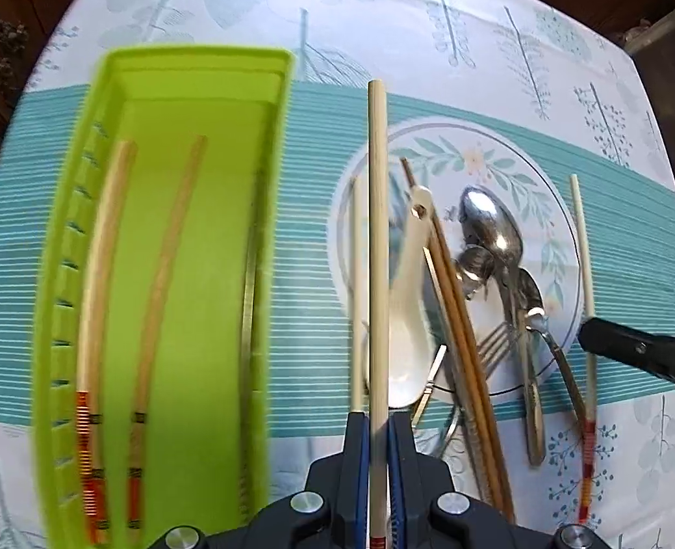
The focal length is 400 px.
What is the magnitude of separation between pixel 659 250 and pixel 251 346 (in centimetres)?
39.7

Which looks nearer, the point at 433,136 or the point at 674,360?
the point at 674,360

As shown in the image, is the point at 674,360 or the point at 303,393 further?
the point at 303,393

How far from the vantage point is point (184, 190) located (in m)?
0.221

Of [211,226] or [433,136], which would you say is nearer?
[211,226]

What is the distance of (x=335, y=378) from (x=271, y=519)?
0.499 feet

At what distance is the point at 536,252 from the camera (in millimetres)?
269

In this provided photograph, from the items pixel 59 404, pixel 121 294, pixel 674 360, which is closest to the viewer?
pixel 674 360

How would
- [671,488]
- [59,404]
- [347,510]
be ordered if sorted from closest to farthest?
1. [347,510]
2. [59,404]
3. [671,488]

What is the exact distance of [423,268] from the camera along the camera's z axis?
0.728ft

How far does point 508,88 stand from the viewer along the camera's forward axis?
0.303 meters

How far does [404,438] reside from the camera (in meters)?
0.100

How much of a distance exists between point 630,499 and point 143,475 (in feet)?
1.280

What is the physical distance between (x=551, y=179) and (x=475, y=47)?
5.49 inches

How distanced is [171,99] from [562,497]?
1.300 feet

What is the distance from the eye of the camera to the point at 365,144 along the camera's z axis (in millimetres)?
256

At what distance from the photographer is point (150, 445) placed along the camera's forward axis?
18.5 cm

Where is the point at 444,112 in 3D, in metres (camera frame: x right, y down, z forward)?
(0.077, -0.124, 0.278)

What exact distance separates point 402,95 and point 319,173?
0.311ft

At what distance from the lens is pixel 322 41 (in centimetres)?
27.0

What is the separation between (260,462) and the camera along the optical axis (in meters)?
0.162

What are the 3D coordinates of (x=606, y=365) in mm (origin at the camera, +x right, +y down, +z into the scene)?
(218, 68, 265)

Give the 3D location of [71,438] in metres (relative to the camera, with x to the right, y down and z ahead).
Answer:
(-0.146, 0.081, 0.167)
